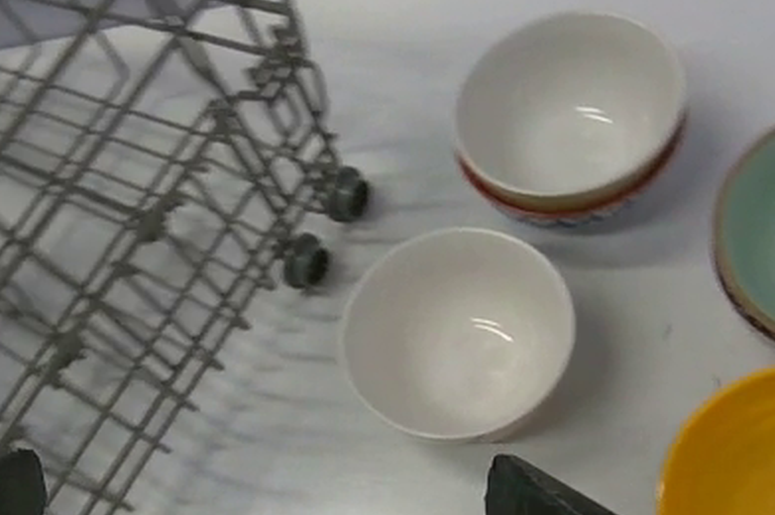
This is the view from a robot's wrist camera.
**Question:** I'm about to grab the cream bowl @ (573, 107). How wide is it? Measure in millimeters. Roughly is fine. Tell me briefly.
**Answer:** Close to 114 mm.

**Question:** What's the range from the camera to the cream bowl @ (573, 107)? Measure in millimeters. Roughly is fine. Tell me briefly.
**Answer:** Roughly 441 mm from the viewpoint.

**Question:** Along the viewing direction, how far away is the rack? Measure in millimeters. Roughly is fine. Answer in a sentence.
**Answer:** It's 578 mm away.

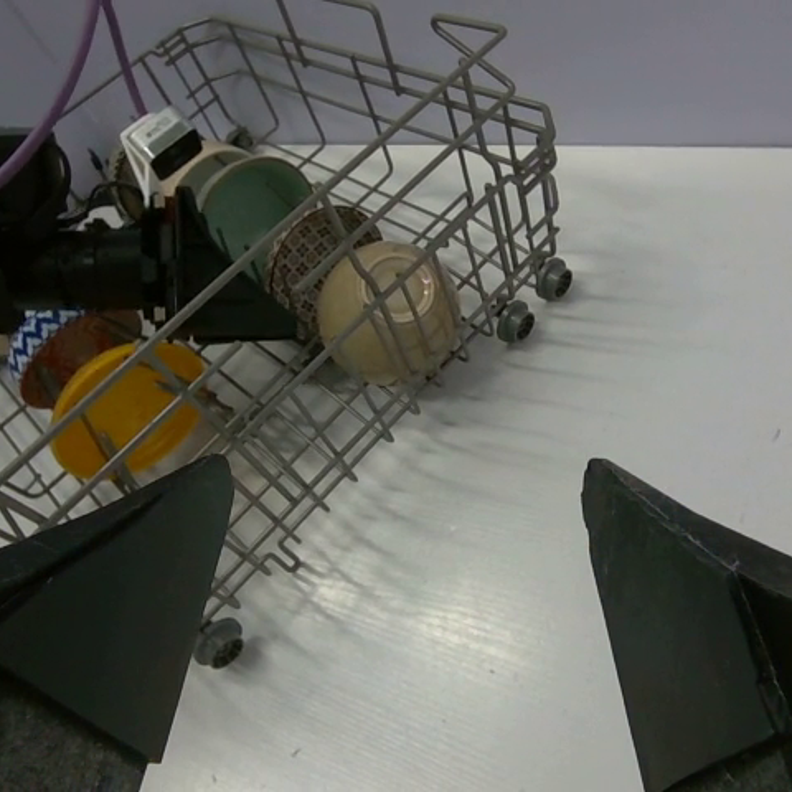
**Question:** I'm about to grab the bowl @ (400, 350). How wide is it? Measure in millimeters. Roughly is fine. Tell me briefly.
**Answer:** Close to 102 mm.

**Question:** What's the range from the camera to the bowl @ (400, 350)? Measure in millimeters. Roughly is fine. Tell me briefly.
**Answer:** Roughly 460 mm from the viewpoint.

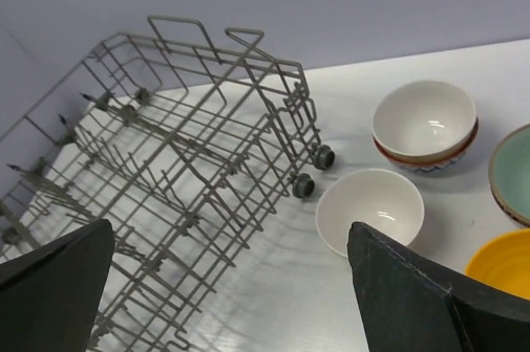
**Question:** What's the range from the camera to the cream bowl @ (424, 122)? Measure in millimeters. Roughly is fine. Tell me briefly.
**Answer:** Roughly 519 mm from the viewpoint.

